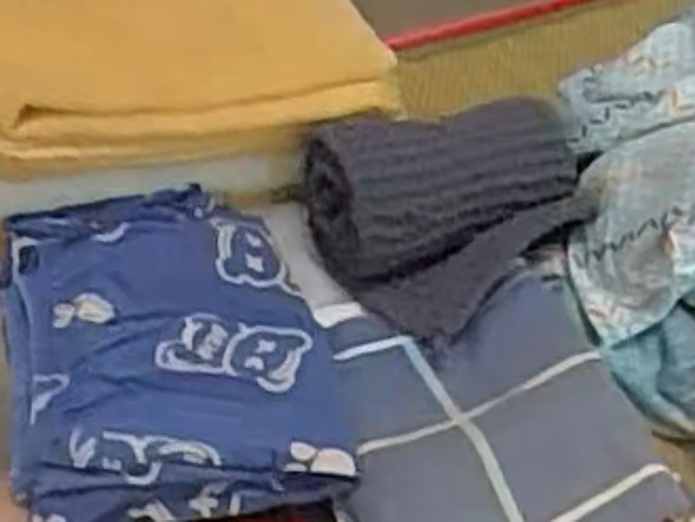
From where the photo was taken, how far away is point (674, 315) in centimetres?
82.6

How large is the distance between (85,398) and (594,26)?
67.6 centimetres

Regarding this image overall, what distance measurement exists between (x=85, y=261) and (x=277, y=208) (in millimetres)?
150

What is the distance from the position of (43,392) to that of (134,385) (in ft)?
0.188

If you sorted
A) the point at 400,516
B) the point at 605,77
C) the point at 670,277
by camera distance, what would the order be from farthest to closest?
1. the point at 605,77
2. the point at 670,277
3. the point at 400,516

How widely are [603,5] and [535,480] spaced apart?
0.616 metres

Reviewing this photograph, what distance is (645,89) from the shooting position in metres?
0.935

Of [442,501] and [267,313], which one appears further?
[267,313]

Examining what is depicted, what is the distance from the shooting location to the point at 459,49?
1163mm

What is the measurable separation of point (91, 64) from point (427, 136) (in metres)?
0.240

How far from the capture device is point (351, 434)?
0.755 m

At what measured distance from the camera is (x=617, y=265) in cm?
83.6

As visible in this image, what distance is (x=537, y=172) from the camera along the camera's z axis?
88.4 cm

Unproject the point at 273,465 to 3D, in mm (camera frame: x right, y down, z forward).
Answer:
(-44, 121, 732)

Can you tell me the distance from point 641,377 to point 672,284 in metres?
0.066

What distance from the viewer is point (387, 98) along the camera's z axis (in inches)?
36.77

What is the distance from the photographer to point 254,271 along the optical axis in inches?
34.82

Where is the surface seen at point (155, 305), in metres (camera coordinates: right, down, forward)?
(-0.128, 0.030, 0.831)

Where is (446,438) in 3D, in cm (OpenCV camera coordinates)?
(6.1, 10.9, 75.8)

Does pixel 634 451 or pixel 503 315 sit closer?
pixel 634 451

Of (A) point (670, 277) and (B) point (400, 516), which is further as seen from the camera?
(A) point (670, 277)

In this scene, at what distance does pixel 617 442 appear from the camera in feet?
2.425

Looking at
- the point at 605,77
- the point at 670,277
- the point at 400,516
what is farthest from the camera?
the point at 605,77
